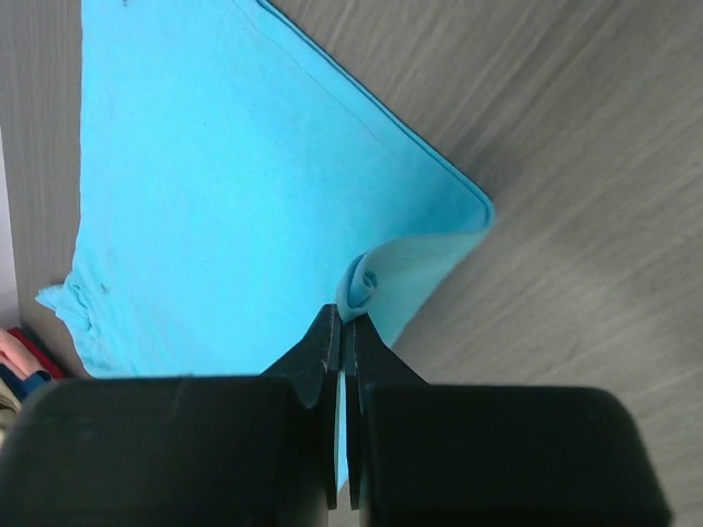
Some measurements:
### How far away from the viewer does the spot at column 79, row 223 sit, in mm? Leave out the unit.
461

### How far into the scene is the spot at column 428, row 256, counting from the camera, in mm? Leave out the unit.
202

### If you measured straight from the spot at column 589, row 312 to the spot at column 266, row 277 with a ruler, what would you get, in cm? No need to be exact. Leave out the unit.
21

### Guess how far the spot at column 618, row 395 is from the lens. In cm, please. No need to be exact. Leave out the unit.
21

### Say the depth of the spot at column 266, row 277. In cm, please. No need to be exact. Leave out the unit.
32

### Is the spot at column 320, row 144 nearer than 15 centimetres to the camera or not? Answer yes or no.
no

